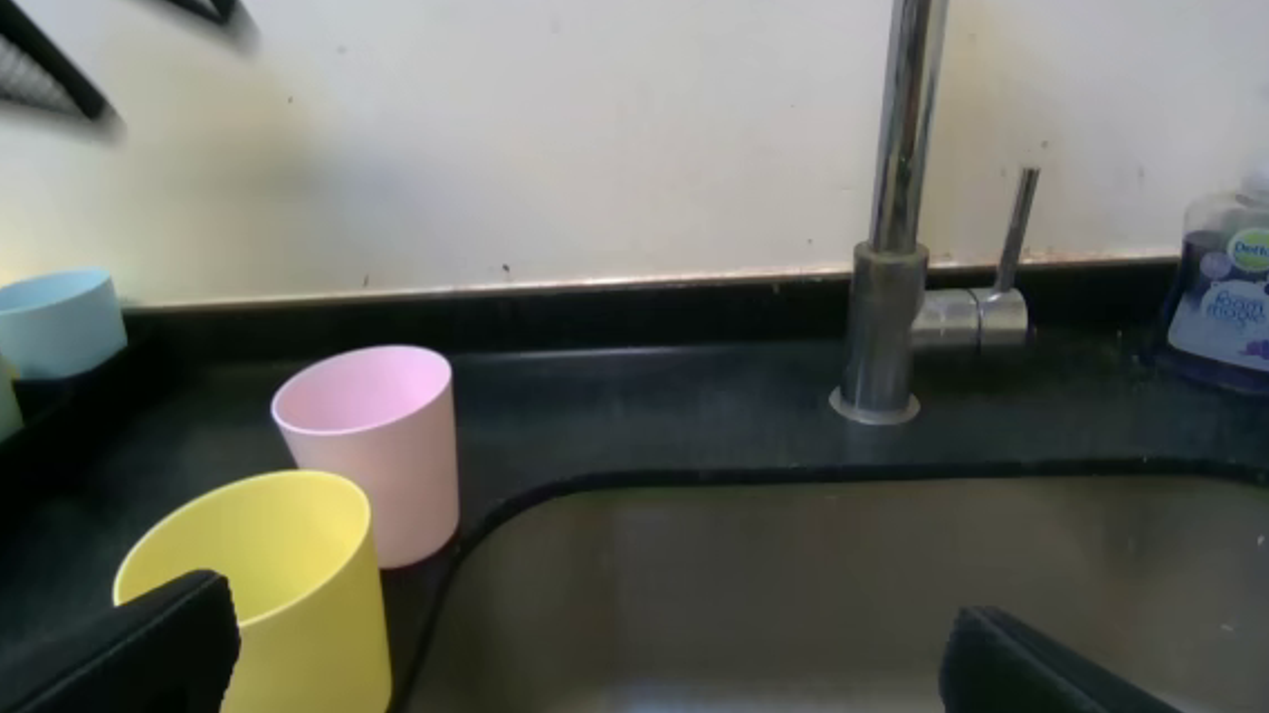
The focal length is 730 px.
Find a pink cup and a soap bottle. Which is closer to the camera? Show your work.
Pink cup: pixel (374, 445), depth ≈ 29.2 cm
Soap bottle: pixel (1243, 276), depth ≈ 40.6 cm
Comparison: 29.2 < 40.6
Closer: pink cup
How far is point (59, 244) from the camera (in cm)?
51.2
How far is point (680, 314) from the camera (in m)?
0.491
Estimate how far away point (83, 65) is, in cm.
45.4
